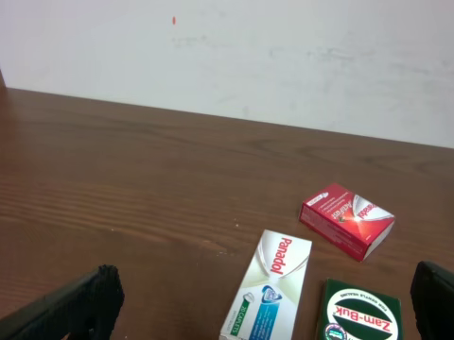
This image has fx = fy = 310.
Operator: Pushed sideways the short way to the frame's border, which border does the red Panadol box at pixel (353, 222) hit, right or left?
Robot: right
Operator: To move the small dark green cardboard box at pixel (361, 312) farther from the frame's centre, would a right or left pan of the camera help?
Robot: left
